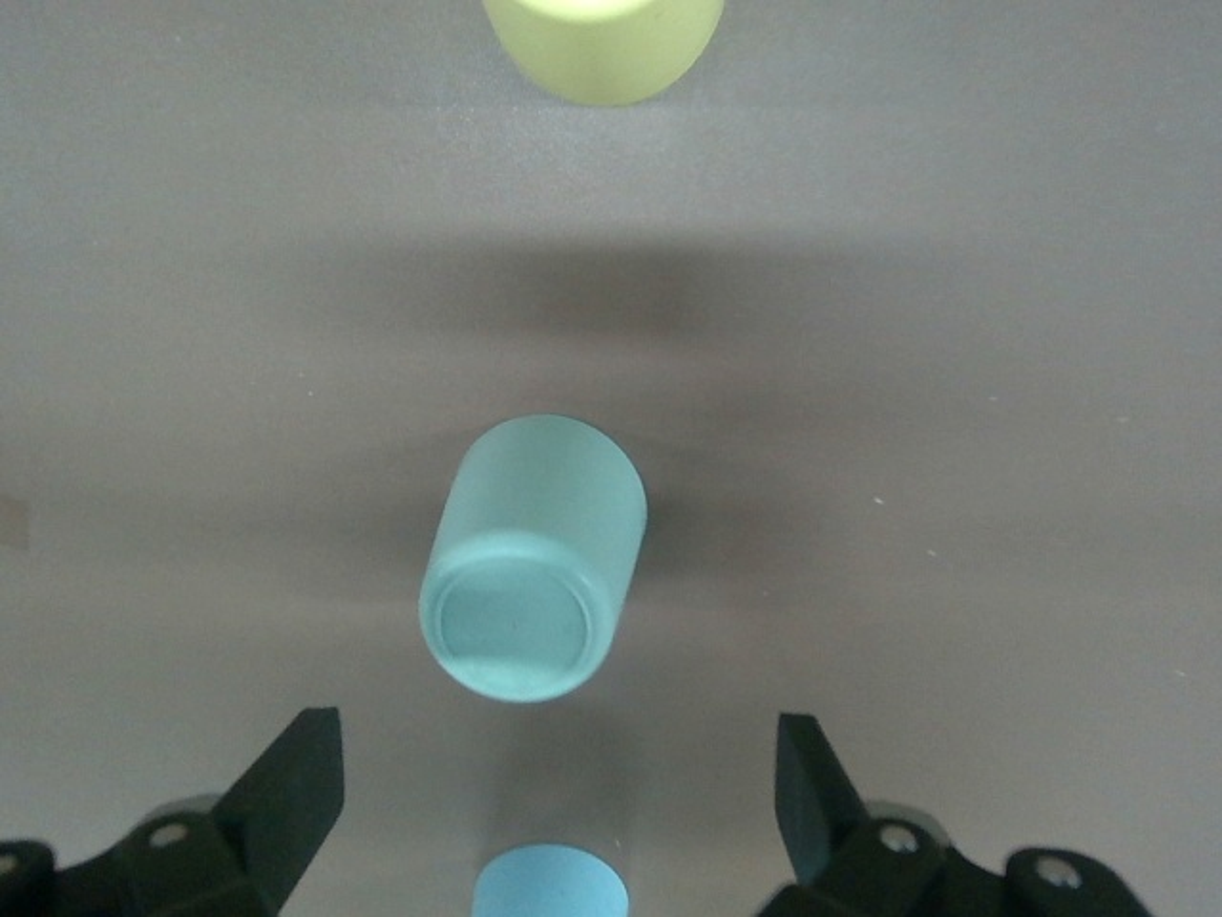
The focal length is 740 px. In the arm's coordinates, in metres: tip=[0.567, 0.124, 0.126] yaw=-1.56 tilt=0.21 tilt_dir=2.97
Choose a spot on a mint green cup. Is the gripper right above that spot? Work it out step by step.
Mint green cup: pixel (529, 585)
Spot straight below the gripper: (581, 621)
Gap right in the picture ≈ -0.014 m
Gap up in the picture ≈ 0.012 m
Picture right, in the arm's axes = (cos(yaw), sin(yaw)) = (cos(-1.56), sin(-1.56)) = (0.011, -1.000)
Picture up, in the arm's axes = (-sin(yaw), cos(yaw)) = (1.000, 0.011)
Move = gap right × picture right + gap up × picture up = -0.014 × (0.011, -1.000) + 0.012 × (1.000, 0.011) = (0.012, 0.014) m
New position = tip + move = (0.567, 0.124) + (0.012, 0.014) = (0.579, 0.138) m
Distance to move = √(0.012² + 0.014²) = 0.018 m
Lined up (within 0.02 m)? 0.018 < 0.02, so yes
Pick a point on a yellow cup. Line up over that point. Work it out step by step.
Yellow cup: pixel (602, 44)
Spot straight below the gripper: (581, 621)
Gap right in the picture ≈ 0.008 m
Gap up in the picture ≈ 0.148 m
Picture right, in the arm's axes = (cos(yaw), sin(yaw)) = (cos(-1.56), sin(-1.56)) = (0.011, -1.000)
Picture up, in the arm's axes = (-sin(yaw), cos(yaw)) = (1.000, 0.011)
Move = gap right × picture right + gap up × picture up = 0.008 × (0.011, -1.000) + 0.148 × (1.000, 0.011) = (0.148, -0.006) m
New position = tip + move = (0.567, 0.124) + (0.148, -0.006) = (0.715, 0.118) m
Distance to move = √(0.148² + (-0.006)²) = 0.148 m
Lined up before moving (within 0.02 m)? 0.148 ≥ 0.02, so no
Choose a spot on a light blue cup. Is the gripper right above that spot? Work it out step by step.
Light blue cup: pixel (548, 883)
Spot straight below the gripper: (581, 621)
Gap right in the picture ≈ -0.025 m
Gap up in the picture ≈ -0.178 m
Picture right, in the arm's axes = (cos(yaw), sin(yaw)) = (cos(-1.56), sin(-1.56)) = (0.011, -1.000)
Picture up, in the arm's axes = (-sin(yaw), cos(yaw)) = (1.000, 0.011)
Move = gap right × picture right + gap up × picture up = -0.025 × (0.011, -1.000) + (-0.178) × (1.000, 0.011) = (-0.178, 0.023) m
New position = tip + move = (0.567, 0.124) + (-0.178, 0.023) = (0.389, 0.147) m
Distance to move = √((-0.178)² + 0.023²) = 0.179 m
Lined up (within 0.02 m)? 0.179 ≥ 0.02, so no
